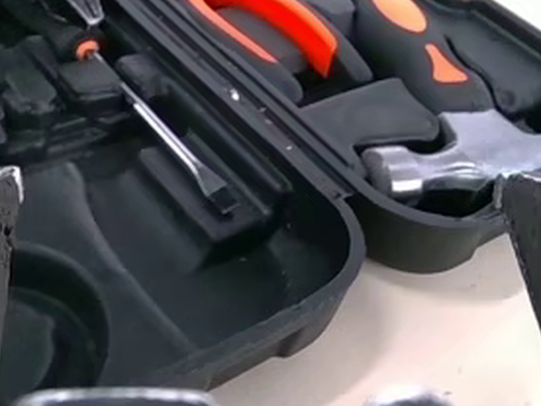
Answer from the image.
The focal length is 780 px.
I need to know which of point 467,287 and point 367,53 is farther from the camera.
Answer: point 367,53
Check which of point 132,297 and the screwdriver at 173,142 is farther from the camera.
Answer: screwdriver at 173,142
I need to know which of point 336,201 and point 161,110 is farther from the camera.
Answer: point 161,110
